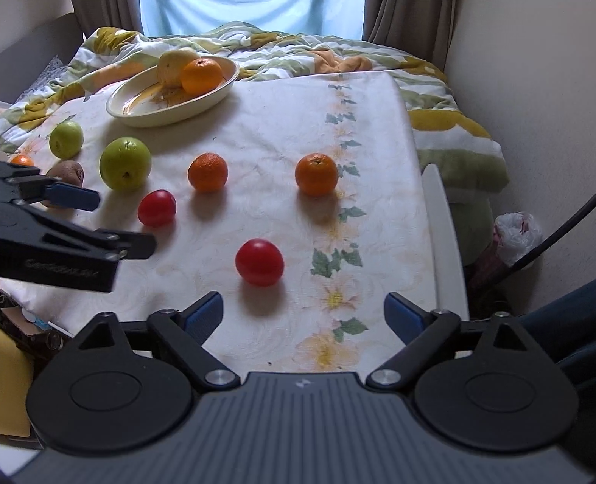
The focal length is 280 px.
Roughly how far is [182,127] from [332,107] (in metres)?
0.184

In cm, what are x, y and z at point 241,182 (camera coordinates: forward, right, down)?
(24.5, -5.0, -5.3)

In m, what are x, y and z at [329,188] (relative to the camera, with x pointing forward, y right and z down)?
(0.223, 0.025, -0.043)

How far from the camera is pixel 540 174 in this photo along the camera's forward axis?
50.8 centimetres

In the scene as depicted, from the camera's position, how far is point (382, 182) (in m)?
0.243

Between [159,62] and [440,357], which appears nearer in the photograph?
[440,357]

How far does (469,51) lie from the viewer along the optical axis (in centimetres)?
77.9

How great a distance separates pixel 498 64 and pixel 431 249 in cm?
91.4

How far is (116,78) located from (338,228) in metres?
1.045

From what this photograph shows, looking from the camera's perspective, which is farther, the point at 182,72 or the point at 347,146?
the point at 182,72

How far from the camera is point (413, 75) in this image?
0.793 m

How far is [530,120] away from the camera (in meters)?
0.520

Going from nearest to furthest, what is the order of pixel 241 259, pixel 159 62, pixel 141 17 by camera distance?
pixel 241 259, pixel 159 62, pixel 141 17

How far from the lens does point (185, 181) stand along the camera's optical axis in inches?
9.61

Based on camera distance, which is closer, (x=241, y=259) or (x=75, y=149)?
(x=241, y=259)

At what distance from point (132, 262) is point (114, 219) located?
0.057 meters

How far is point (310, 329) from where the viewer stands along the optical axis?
170 mm

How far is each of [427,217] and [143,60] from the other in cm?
106.3

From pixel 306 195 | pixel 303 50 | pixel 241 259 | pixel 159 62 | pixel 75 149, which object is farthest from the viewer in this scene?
pixel 303 50

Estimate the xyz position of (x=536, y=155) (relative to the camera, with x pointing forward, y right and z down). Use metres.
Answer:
(0.516, 0.628, -0.218)

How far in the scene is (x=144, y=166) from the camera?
0.225 meters

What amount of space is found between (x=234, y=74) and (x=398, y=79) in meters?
0.665

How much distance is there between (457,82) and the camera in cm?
92.2
